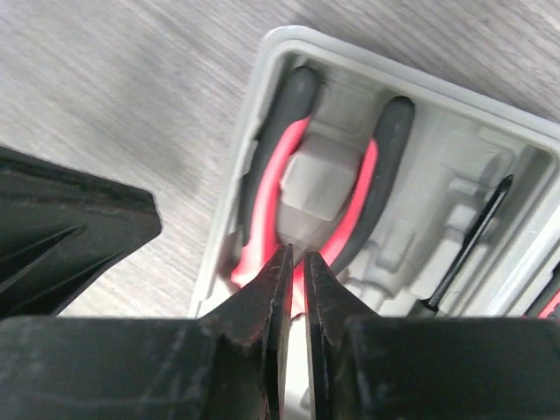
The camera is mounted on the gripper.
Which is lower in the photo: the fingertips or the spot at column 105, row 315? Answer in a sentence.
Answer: The spot at column 105, row 315 is lower in the photo.
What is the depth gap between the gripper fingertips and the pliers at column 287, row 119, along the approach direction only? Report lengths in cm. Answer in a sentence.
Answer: That'd be 3.7 centimetres.
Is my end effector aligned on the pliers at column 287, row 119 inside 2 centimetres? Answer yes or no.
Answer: no
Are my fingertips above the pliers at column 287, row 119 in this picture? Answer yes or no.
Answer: No.
